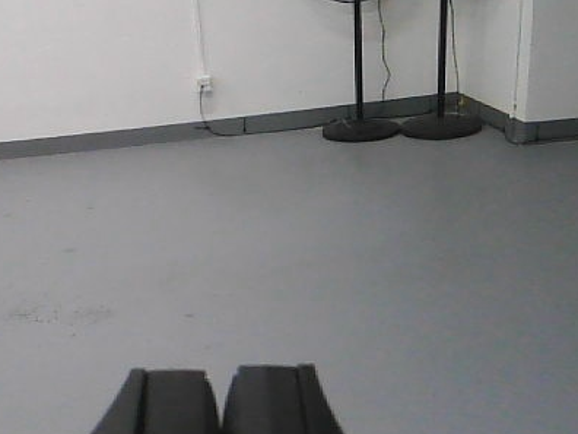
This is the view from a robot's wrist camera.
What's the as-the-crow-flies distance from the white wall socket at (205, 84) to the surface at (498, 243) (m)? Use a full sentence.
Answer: The distance of the white wall socket at (205, 84) from the surface at (498, 243) is about 1.88 meters.
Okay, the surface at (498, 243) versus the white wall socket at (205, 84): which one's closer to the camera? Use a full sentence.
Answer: Out of the surface at (498, 243) and the white wall socket at (205, 84), closest to the camera is the surface at (498, 243).
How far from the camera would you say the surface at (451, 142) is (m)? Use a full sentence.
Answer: The distance from the camera to the surface at (451, 142) comes out to 3.44 meters.
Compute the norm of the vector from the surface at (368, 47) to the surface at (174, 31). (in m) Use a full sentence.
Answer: Measured point to point, the surface at (368, 47) and the surface at (174, 31) are 0.99 meters apart.
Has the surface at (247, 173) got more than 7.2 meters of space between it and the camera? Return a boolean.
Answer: false
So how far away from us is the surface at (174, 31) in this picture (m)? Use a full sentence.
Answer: The z-distance from the camera to the surface at (174, 31) is 3.61 meters.
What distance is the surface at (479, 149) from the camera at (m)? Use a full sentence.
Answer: The estimated depth of the surface at (479, 149) from the camera is 3.31 meters.
